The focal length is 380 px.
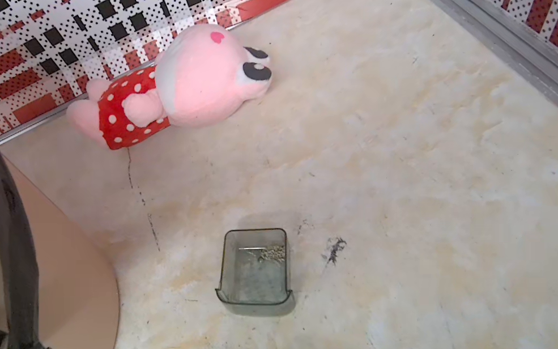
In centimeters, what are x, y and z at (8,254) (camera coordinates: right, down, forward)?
(-12.0, 3.4, 14.7)

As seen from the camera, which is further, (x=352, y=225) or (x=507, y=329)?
(x=352, y=225)

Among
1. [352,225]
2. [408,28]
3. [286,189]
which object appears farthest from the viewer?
[408,28]

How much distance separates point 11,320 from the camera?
140 millimetres

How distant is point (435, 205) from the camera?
1.098 ft

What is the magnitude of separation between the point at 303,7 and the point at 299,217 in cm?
27.1

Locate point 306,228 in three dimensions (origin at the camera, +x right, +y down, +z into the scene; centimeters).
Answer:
(2.0, 4.2, 33.8)

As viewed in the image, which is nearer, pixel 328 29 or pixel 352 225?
pixel 352 225

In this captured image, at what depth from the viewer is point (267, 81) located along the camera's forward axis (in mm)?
366

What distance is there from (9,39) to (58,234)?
332 mm

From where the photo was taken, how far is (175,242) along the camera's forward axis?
13.63 inches

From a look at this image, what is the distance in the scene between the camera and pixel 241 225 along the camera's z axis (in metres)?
0.347

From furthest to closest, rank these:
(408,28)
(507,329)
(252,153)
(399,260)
1. (408,28)
2. (252,153)
3. (399,260)
4. (507,329)

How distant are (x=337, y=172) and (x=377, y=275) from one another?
0.091 m

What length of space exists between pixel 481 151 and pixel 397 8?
7.48 inches

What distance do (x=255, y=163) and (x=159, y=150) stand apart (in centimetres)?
11.2

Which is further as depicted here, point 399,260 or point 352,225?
point 352,225

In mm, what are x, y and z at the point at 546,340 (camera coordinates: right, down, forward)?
(157, 95, 279)

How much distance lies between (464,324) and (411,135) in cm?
15.1

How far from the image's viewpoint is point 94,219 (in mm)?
372

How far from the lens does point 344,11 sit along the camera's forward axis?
0.474 meters

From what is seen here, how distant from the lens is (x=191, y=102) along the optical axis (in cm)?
34.7

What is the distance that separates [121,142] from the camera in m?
0.377
